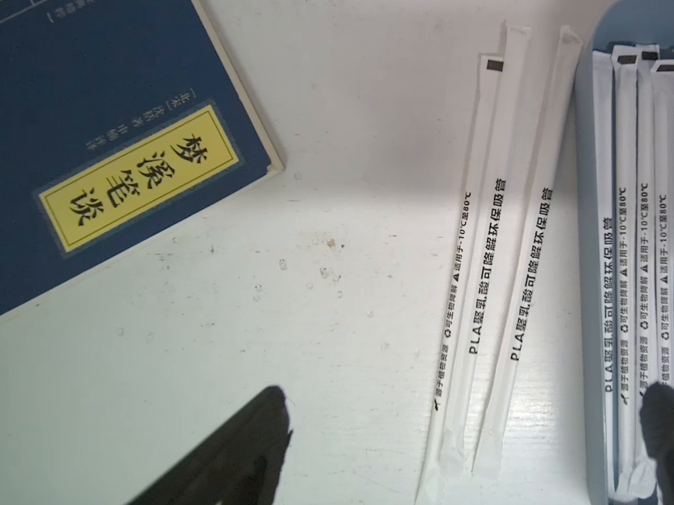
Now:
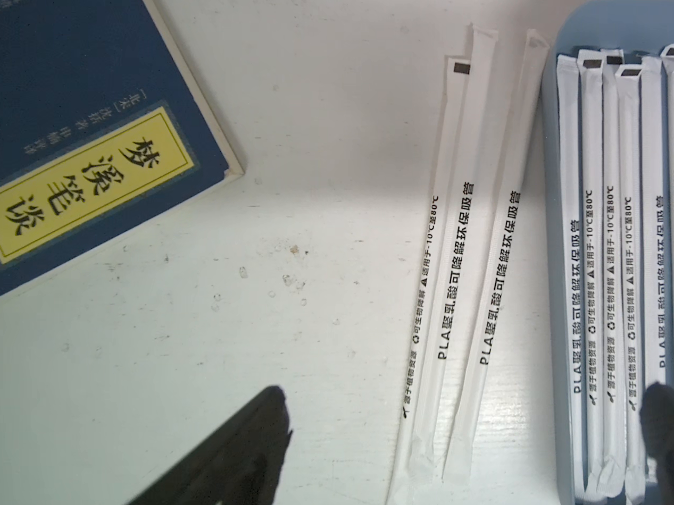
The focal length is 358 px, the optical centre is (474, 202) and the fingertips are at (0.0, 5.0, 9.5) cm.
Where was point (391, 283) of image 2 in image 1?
[424, 277]
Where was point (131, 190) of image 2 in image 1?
[181, 184]
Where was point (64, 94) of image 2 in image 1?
[121, 93]
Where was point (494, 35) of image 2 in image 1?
[527, 32]
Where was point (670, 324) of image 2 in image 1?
out of view
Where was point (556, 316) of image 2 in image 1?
[588, 314]
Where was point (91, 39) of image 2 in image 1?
[146, 41]
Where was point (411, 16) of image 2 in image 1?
[445, 14]
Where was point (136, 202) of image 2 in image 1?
[186, 196]
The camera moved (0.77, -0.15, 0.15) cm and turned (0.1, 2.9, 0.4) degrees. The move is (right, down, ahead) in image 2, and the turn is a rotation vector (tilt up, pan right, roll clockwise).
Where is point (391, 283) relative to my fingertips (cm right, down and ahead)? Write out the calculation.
Match in image 1: (424, 277)
Lens distortion: small
Without the rotation = (424, 277) rotated by (-0.1, -2.9, -0.4) degrees = (406, 279)
Parallax in x = 406 − 391 = 15 px
Pixels from centre = 406 − 474 = -68 px
Depth = (focal length × move right − pixels from centre × move ahead) / parallax = (358 × 0.77 − (-68) × 0.15) / 15 = (275.66 − (-10.2)) / 15 = 285.86 / 15 = 19.1 cm
Right of the camera ≈ -4.4 cm
Down from the camera ≈ 4.0 cm
Offset = (right, down, depth) − fingertips = (-4.4, 4.0, 19.1) − (0.0, 5.0, 9.5) = (-4.4, -1.0, 9.6) cm
Between the fingers? no
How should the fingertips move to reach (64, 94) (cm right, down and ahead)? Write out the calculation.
Match in image 1: (121, 93)
Lens distortion: small
Without the rotation = (121, 93) rotated by (-0.1, -2.9, -0.4) degrees = (83, 90)
Parallax in x = 83 − 64 = 19 px
Pixels from centre = 83 − 474 = -391 px
Depth = (focal length × move right − pixels from centre × move ahead) / parallax = (358 × 0.77 − (-391) × 0.15) / 19 = (275.66 − (-58.65)) / 19 = 334.31 / 19 = 17.6 cm
Right of the camera ≈ -20.3 cm
Down from the camera ≈ -5.0 cm
Offset = (right, down, depth) − fingertips = (-20.3, -5.0, 17.6) − (0.0, 5.0, 9.5) = (-20.3, -10.0, 8.1) cm
Between the fingers? no
